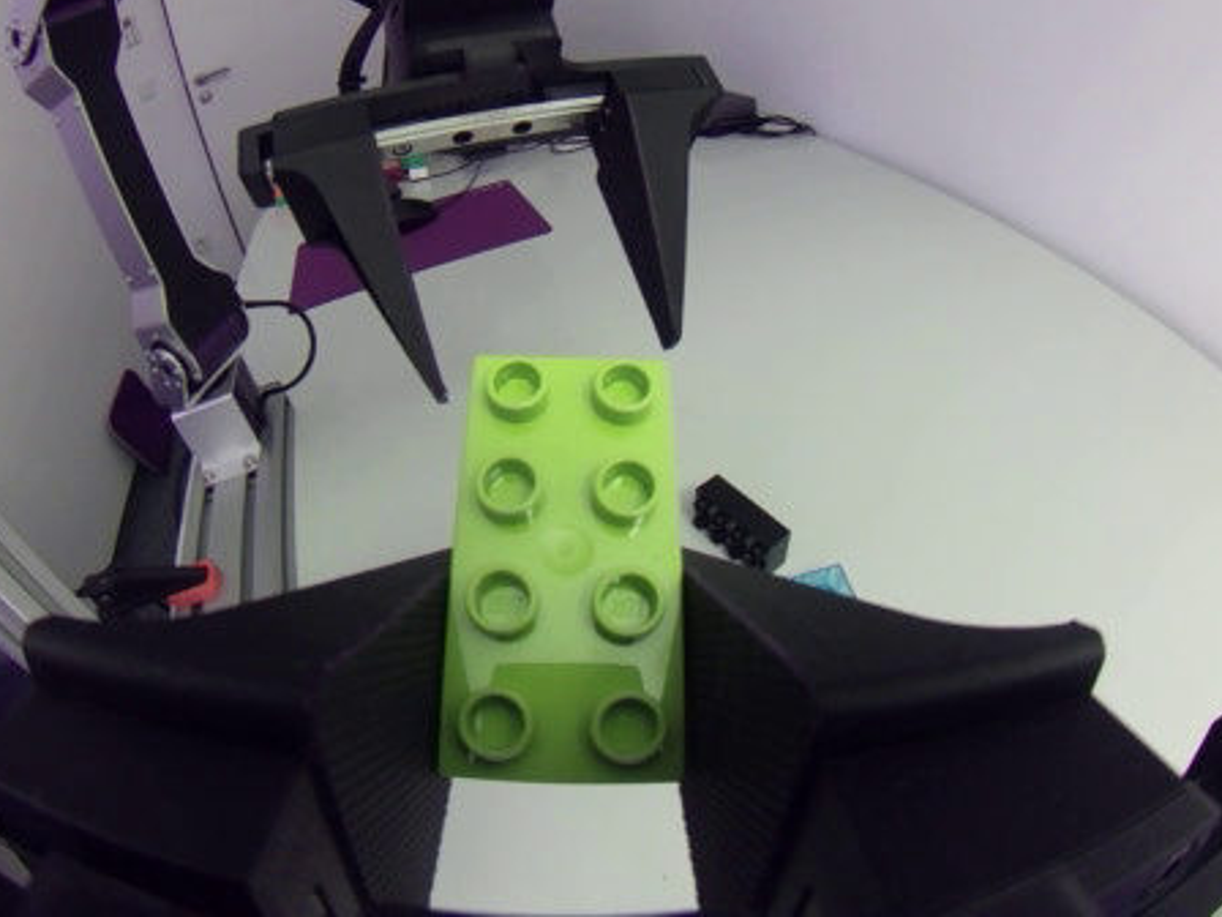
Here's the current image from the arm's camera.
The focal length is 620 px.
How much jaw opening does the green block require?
Roughly 33 mm.

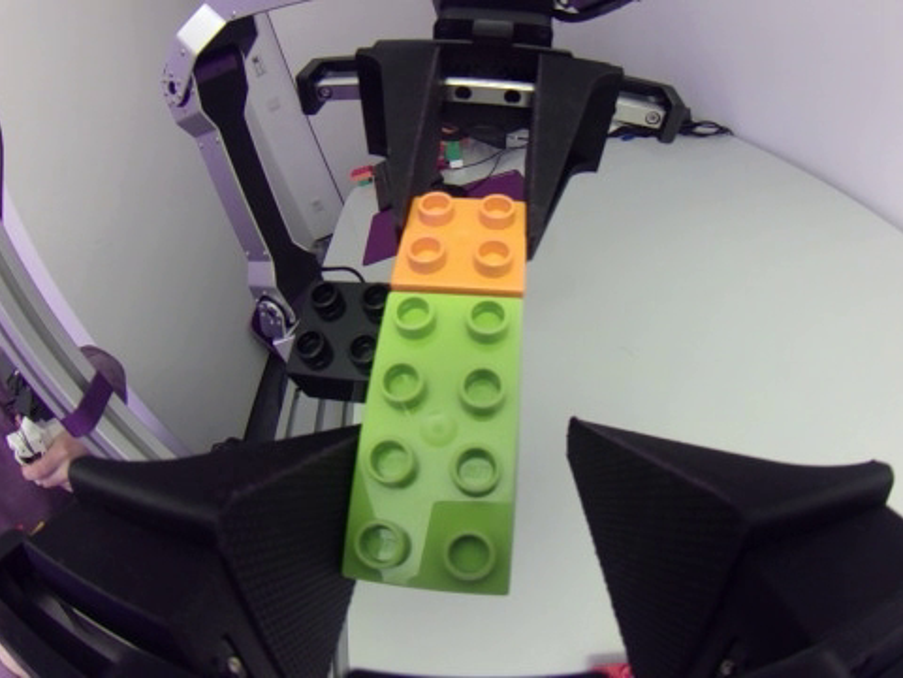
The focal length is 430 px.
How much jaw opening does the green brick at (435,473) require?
Roughly 32 mm.

